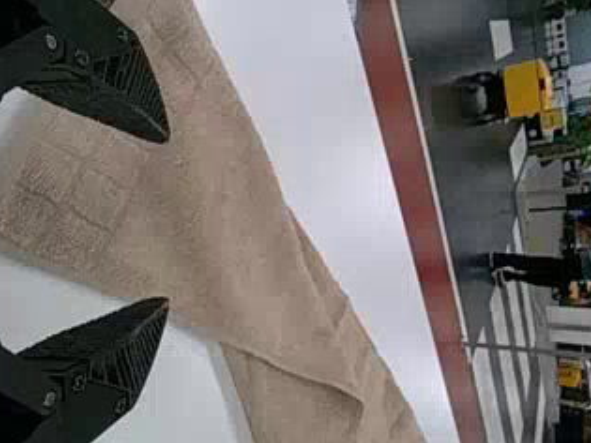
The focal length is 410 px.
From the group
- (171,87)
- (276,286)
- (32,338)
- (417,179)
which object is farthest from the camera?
(417,179)

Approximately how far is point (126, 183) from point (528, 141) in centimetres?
898.1

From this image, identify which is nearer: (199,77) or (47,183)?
(47,183)

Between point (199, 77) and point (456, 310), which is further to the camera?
point (456, 310)

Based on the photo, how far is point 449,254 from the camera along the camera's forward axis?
10.896 ft

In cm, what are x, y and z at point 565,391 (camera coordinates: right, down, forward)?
(493.3, 310.7, 708.2)

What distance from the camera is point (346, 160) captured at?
0.480 m

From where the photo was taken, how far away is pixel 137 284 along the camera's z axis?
279 millimetres

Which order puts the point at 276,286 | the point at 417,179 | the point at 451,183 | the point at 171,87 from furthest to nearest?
the point at 451,183, the point at 417,179, the point at 276,286, the point at 171,87

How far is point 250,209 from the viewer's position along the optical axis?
1.091 ft

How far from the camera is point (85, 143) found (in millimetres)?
256

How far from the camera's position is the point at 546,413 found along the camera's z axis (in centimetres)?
663.1

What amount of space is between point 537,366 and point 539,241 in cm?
239.7

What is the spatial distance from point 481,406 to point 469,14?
436.2 cm

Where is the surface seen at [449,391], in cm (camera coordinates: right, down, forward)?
(118.8, 131.2, 305.9)

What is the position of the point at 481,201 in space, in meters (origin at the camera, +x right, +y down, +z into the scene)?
(2.057, -0.217, 4.372)

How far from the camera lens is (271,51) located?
0.391 metres

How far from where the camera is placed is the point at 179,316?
0.303 metres

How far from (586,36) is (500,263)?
451.39 inches

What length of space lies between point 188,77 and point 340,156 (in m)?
0.221

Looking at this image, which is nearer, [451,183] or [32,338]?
[32,338]

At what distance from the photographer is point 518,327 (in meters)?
5.430

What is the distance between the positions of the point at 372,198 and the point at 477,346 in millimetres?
3259
